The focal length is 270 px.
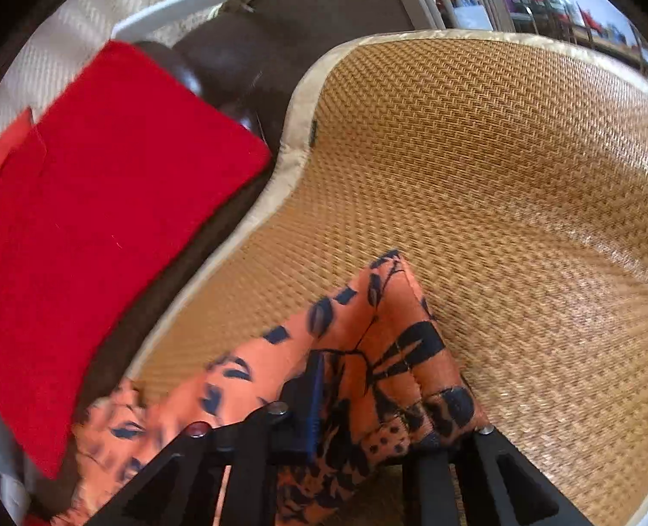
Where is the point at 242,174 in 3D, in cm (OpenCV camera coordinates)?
(-11.8, -12.9, 35.6)

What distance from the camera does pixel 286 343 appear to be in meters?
0.140

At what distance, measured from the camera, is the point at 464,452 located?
2.28 inches

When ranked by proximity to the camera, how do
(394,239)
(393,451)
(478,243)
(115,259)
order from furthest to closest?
1. (115,259)
2. (394,239)
3. (478,243)
4. (393,451)

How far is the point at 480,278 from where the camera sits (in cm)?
13.2

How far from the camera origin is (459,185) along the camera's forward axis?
179mm

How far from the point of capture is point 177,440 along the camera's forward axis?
2.37 inches

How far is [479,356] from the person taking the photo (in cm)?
10.9

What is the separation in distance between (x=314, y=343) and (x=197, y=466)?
8.8 cm

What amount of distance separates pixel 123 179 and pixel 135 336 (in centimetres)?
23.2

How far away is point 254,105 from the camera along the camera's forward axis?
375 mm

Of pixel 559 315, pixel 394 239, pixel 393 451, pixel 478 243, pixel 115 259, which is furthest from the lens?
pixel 115 259

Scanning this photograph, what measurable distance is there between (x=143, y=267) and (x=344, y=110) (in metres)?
0.328

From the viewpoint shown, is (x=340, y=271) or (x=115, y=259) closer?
(x=340, y=271)

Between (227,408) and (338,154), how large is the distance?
26.2cm

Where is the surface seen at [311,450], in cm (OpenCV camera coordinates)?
(-0.4, 5.3, 6.1)

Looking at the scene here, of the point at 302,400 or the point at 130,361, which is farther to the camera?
the point at 130,361

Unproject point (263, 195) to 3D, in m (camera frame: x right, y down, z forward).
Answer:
(-0.082, -0.092, 0.345)

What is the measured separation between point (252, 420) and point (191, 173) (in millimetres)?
356

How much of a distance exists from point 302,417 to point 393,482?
7.2cm

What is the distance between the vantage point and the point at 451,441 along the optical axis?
0.193ft

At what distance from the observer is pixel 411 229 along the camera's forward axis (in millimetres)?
180

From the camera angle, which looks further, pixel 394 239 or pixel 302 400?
pixel 394 239
